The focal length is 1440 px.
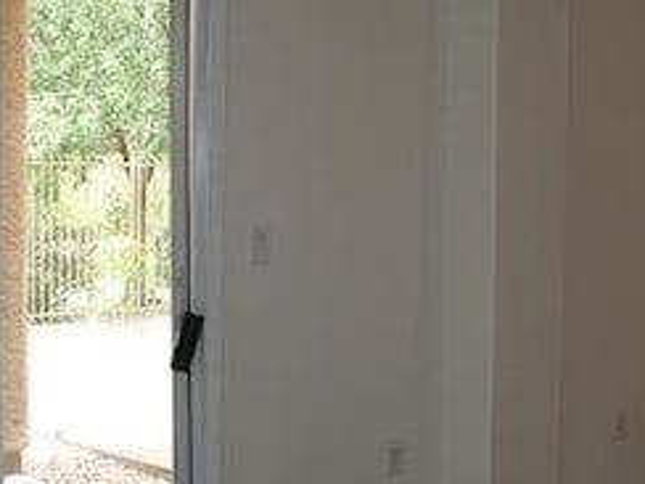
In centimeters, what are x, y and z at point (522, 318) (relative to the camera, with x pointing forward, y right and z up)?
(491, 69, -26)

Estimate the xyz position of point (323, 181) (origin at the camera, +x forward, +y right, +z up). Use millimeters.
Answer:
(4683, 6, 197)

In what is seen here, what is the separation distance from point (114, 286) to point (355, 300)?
0.85 meters

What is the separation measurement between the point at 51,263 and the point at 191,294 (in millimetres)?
459

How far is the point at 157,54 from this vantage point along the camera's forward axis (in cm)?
440

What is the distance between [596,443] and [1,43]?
2684 mm

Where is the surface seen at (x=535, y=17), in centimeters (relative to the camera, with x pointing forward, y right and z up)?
(487, 73, 77)

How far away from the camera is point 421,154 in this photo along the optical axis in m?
4.93

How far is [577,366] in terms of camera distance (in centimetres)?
532

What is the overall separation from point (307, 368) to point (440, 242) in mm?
682

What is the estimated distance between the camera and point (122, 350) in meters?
4.37

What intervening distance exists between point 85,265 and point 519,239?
149cm

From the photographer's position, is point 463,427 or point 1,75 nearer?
point 1,75

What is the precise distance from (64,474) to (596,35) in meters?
2.51

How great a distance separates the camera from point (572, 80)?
523cm

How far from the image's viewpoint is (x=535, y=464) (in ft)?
16.4

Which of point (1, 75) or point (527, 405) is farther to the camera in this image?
point (527, 405)

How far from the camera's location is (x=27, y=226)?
13.6 feet

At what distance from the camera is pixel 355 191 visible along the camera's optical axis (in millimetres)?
4765

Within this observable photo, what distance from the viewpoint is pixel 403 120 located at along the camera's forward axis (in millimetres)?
4878
